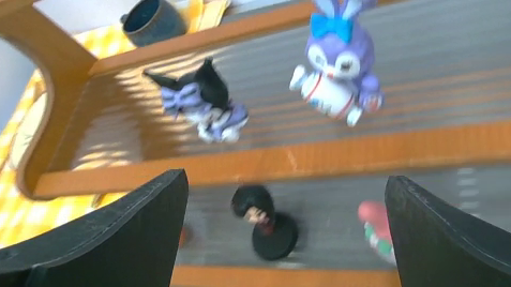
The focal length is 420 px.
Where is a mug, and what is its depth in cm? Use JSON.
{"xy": [153, 20], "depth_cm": 61.1}
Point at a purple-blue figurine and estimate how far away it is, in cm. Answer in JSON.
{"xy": [196, 95], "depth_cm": 24.3}
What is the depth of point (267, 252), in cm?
37.4
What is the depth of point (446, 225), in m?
0.093
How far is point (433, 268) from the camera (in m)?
0.098
